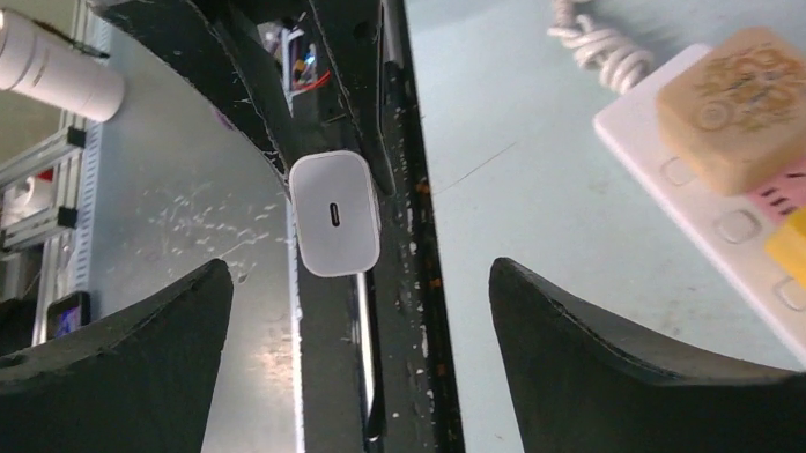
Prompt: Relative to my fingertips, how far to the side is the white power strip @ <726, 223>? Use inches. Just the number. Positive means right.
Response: 7.9

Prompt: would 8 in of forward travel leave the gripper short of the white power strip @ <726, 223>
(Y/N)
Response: N

